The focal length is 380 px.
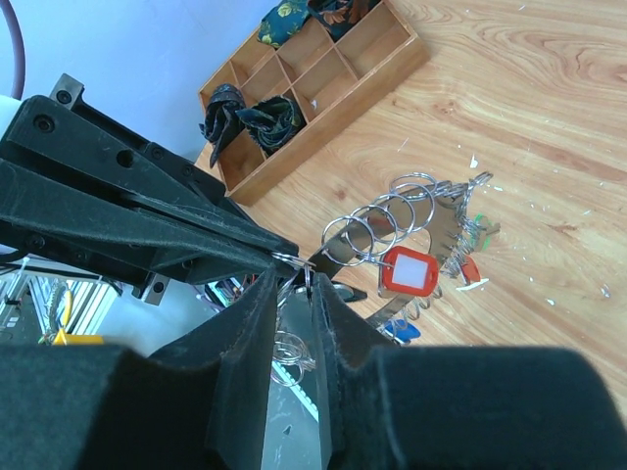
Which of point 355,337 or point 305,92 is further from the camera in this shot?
point 305,92

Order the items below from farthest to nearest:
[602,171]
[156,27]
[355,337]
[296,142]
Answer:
1. [156,27]
2. [296,142]
3. [602,171]
4. [355,337]

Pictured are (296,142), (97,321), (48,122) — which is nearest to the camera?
(48,122)

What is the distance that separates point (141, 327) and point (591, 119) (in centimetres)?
75.3

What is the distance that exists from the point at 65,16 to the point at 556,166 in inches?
27.33

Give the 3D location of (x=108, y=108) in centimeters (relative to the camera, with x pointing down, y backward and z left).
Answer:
(-22.0, -66.7, 35.7)

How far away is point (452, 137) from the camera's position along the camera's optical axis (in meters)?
0.449

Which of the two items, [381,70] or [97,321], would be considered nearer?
[381,70]

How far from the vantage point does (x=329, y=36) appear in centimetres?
54.2

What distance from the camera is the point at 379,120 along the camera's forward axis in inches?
20.27

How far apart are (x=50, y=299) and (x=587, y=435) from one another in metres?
1.189

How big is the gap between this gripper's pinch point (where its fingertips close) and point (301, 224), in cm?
40.5

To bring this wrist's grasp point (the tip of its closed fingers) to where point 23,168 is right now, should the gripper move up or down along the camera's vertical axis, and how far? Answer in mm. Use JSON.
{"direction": "up", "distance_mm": 44}

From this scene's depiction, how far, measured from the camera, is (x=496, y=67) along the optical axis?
1.434ft

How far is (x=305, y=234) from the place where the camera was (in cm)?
54.4

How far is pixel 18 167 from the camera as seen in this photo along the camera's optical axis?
14.3cm

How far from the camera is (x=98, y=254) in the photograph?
18.1 cm

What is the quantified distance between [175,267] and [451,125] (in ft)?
1.243

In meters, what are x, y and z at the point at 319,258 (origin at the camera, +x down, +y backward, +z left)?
(0.011, -0.164, -0.004)

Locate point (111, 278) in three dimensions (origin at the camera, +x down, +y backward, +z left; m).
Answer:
(0.023, -0.192, 0.101)

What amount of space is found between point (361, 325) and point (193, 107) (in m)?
0.761

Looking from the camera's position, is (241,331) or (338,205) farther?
(338,205)

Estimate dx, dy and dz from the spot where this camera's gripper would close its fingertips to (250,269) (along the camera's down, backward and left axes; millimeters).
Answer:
(-3, -23, 21)

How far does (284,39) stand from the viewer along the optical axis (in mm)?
585

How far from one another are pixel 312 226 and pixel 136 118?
417mm

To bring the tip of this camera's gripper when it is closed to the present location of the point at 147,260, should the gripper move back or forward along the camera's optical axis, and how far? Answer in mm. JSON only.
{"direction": "forward", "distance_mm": 39}

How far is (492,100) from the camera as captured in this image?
16.96 inches
